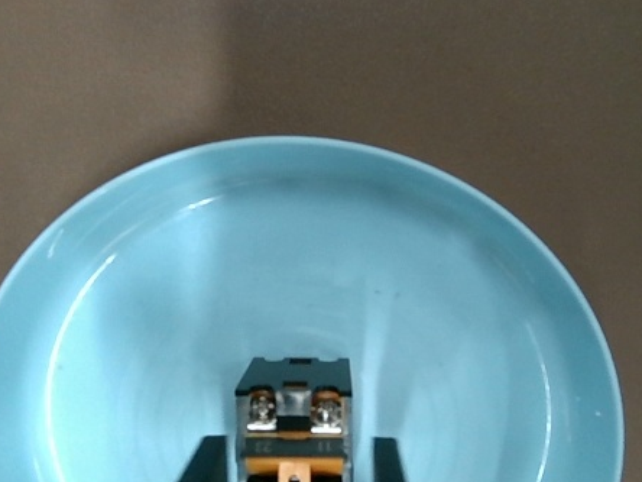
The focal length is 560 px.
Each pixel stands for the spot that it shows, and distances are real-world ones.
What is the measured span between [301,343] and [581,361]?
7.8 cm

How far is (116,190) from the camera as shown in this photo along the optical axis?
0.475ft

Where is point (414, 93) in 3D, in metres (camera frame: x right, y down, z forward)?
(0.025, -0.039, 0.152)

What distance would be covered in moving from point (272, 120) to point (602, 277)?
0.343 feet

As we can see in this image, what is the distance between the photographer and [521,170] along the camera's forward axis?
0.156 metres

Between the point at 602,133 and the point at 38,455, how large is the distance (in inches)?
7.38

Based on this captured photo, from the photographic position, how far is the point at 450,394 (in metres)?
0.162

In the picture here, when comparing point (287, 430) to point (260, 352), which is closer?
point (287, 430)

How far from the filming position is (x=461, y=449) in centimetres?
16.5

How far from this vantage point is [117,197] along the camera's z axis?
0.479 ft

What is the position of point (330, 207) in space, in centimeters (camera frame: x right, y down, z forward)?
(0.3, -0.9, 15.2)

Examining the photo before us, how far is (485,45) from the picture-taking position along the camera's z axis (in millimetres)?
150

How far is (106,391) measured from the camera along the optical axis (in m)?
0.164

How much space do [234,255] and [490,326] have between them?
0.075m

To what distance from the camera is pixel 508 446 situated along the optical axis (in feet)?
0.540

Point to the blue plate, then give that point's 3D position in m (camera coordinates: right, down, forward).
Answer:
(156, 297), at (-0.046, 0.016, 0.159)
